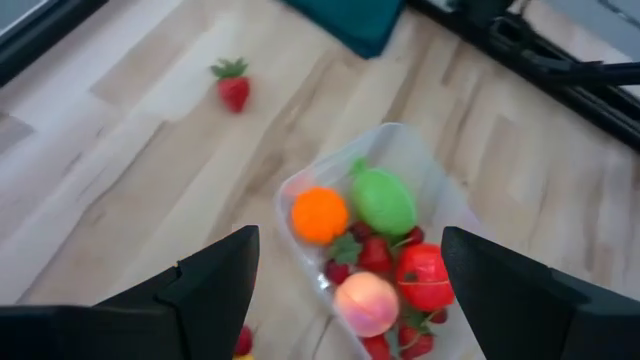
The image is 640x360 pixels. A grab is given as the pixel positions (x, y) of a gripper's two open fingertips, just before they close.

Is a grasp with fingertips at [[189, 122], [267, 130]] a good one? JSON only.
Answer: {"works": false, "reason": "misses"}

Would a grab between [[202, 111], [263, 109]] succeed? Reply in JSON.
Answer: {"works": false, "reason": "slips"}

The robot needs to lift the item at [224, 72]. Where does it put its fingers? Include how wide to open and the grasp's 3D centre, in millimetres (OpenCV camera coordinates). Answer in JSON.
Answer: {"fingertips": [[207, 88], [259, 90]], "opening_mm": 52, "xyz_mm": [-93, -97, 337]}

